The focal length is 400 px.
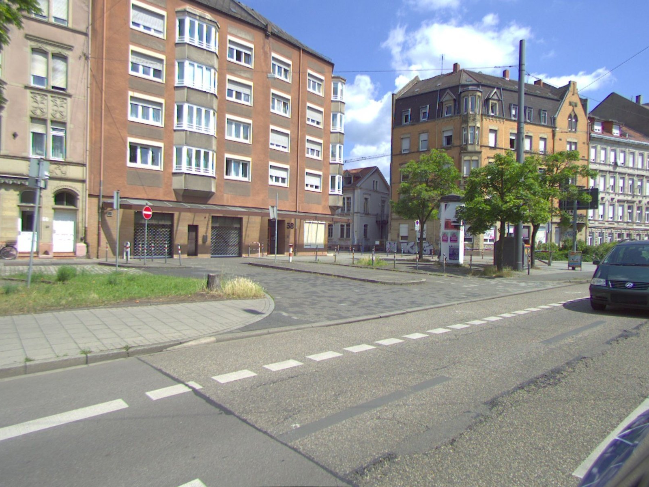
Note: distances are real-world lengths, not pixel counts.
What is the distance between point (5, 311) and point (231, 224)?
2204 cm

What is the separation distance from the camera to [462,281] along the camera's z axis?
55.4ft

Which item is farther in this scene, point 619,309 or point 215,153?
point 215,153

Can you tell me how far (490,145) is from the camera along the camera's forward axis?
1764 inches

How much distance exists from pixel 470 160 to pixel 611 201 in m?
22.6

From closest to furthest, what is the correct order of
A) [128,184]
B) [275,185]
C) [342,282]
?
[342,282] < [128,184] < [275,185]

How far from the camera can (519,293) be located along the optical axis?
13634mm

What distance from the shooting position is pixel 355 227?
53732 mm

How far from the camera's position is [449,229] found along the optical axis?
23893 millimetres

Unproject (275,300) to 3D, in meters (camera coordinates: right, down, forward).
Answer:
(-1.25, 1.40, 10.18)

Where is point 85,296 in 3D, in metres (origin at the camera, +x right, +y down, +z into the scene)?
(-5.23, 1.11, 8.56)

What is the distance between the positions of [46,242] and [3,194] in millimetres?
3040

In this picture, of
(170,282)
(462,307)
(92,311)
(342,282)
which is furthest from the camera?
(342,282)

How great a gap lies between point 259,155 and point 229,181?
123 inches

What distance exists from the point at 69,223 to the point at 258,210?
39.1ft

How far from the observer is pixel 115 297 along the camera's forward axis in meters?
8.89

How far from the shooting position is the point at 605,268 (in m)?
10.1

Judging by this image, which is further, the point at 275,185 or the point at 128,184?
the point at 275,185

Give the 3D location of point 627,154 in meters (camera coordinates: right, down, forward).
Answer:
(39.24, -11.20, 54.15)

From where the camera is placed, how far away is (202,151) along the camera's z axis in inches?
1032

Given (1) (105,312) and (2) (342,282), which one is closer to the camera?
(1) (105,312)

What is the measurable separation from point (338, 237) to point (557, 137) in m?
28.8

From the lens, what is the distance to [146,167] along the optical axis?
24.3 m
